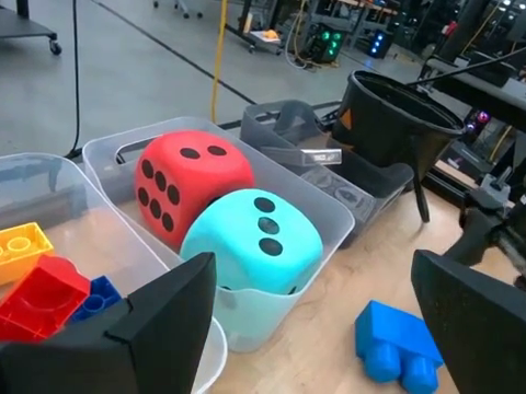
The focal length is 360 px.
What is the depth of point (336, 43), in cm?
434.7
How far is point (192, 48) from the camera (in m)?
3.399
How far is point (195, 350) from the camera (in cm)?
8.8
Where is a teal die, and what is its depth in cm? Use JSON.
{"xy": [253, 236], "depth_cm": 24.1}
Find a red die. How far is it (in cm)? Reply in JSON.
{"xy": [189, 174], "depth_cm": 27.6}
